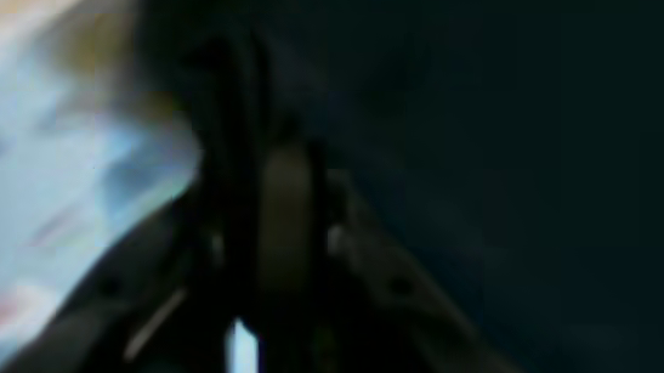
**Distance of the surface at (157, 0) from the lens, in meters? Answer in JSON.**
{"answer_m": 0.173}

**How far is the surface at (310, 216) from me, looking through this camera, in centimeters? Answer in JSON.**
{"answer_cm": 10.4}

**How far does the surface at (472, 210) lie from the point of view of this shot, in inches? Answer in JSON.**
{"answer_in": 8.7}

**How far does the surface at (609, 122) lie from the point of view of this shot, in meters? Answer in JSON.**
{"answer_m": 0.244}

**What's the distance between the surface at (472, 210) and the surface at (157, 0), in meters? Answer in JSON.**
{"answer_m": 0.117}

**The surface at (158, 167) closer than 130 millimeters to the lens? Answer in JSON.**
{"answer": false}

